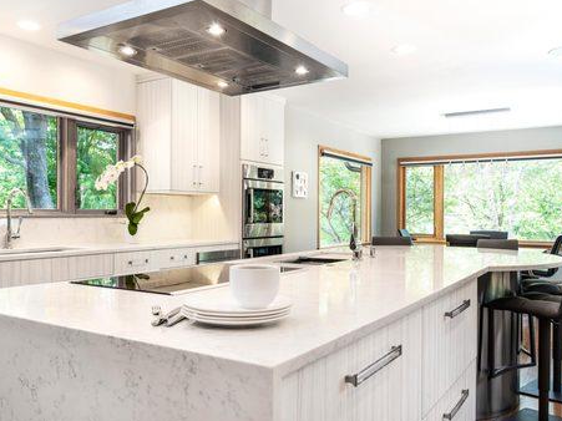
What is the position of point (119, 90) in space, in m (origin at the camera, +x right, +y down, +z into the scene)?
(-1.44, -1.07, 4.38)

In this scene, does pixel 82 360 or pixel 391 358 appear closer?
pixel 82 360

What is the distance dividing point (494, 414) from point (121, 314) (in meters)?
2.44

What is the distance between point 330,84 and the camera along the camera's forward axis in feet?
16.3

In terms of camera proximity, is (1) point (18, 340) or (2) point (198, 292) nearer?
(1) point (18, 340)

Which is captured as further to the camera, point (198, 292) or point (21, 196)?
point (21, 196)

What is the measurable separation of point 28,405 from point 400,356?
3.16 ft

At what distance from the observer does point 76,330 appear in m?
1.05

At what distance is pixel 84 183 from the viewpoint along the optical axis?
13.7ft

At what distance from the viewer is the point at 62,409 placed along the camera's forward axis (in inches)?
42.3

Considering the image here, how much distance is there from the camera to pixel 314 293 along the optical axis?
1.56m

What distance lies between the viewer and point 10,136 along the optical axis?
3.69 metres

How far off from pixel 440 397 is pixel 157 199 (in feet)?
11.4

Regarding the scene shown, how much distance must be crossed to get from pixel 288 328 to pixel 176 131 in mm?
3627

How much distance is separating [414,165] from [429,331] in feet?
23.1

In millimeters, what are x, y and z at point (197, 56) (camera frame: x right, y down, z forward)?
(-338, -623, 2006)

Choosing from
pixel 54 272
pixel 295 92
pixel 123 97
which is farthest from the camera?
pixel 295 92

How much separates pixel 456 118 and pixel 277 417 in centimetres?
652

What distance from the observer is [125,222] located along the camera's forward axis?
4324 mm

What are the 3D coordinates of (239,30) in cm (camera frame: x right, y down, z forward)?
(-14, -63, 174)

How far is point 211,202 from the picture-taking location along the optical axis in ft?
16.4

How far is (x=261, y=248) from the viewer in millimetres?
5073

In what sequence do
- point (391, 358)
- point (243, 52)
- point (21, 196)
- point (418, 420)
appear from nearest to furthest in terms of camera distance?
point (391, 358), point (418, 420), point (243, 52), point (21, 196)
